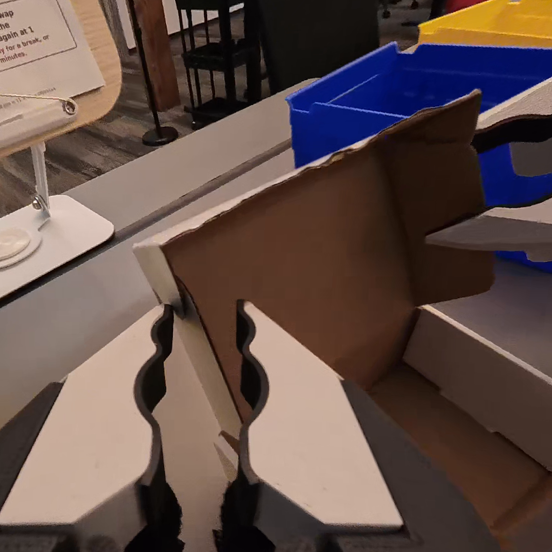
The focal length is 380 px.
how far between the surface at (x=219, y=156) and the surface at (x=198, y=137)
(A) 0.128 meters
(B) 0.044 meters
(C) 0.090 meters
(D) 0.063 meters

(C) 0.090 meters

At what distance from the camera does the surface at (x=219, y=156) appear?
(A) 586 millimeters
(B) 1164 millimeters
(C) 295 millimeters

(A) 586 millimeters

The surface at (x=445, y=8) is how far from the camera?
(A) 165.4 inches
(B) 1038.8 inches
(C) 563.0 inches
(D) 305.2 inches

(A) 165.4 inches

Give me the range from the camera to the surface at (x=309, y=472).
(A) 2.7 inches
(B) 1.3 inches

(A) 2.7 inches

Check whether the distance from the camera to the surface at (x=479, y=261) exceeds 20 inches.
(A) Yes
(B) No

(B) No

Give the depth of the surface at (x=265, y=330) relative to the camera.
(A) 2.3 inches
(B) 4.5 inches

(B) 4.5 inches

